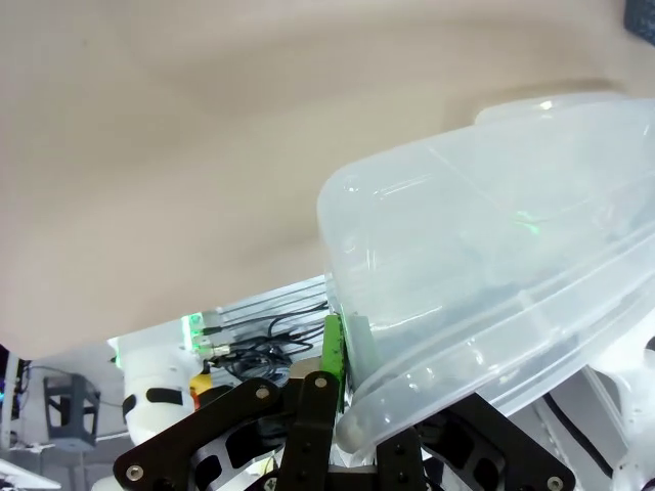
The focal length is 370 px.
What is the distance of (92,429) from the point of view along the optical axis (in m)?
1.875

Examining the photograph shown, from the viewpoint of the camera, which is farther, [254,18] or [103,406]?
[103,406]

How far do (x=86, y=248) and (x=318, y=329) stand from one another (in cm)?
55.9

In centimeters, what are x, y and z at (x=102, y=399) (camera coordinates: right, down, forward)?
(-158.0, 104.7, 213.3)

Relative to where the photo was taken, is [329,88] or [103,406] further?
[103,406]

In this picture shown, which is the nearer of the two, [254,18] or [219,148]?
[254,18]

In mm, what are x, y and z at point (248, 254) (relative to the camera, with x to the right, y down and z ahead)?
(-86, 4, 399)

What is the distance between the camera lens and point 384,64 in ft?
0.948

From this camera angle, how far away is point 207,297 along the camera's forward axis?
0.427 m

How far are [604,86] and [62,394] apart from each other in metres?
2.846

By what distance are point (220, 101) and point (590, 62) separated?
43.4 centimetres

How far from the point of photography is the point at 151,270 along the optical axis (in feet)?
1.213

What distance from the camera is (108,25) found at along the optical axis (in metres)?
0.196

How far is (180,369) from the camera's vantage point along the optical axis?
538mm

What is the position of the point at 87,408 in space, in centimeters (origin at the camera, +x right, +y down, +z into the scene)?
(-153.6, 101.2, 187.6)

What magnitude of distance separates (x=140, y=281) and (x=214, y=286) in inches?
3.42

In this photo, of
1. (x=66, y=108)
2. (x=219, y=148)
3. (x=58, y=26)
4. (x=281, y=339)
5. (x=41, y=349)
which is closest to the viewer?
(x=58, y=26)

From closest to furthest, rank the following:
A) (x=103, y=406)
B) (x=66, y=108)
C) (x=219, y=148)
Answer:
1. (x=66, y=108)
2. (x=219, y=148)
3. (x=103, y=406)

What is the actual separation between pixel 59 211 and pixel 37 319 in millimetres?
185

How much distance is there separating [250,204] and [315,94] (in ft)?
0.403

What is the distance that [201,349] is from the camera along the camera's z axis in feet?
1.998

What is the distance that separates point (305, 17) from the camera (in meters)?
0.243

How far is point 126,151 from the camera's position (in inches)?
10.68
